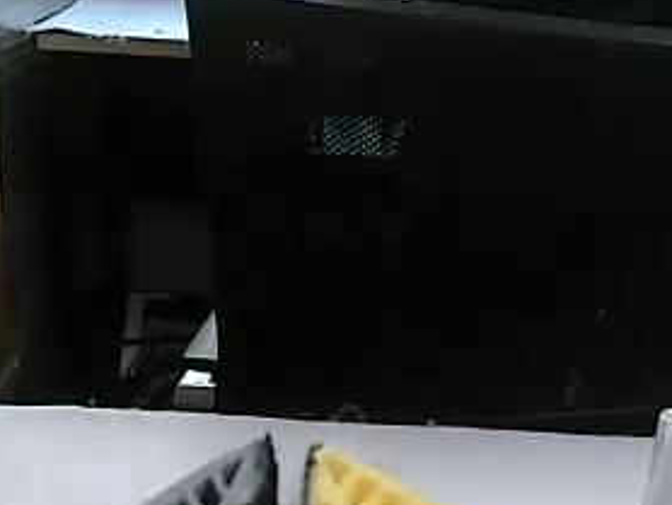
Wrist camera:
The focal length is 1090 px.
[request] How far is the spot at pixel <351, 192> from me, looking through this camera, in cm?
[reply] Depth: 69.6cm.
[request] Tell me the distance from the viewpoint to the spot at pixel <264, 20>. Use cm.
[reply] I'd say 64.1cm.
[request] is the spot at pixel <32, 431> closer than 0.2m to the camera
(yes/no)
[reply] No
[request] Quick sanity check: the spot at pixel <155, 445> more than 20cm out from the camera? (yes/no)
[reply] Yes
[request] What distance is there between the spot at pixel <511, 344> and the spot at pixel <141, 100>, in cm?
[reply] Straight line: 139.0cm.
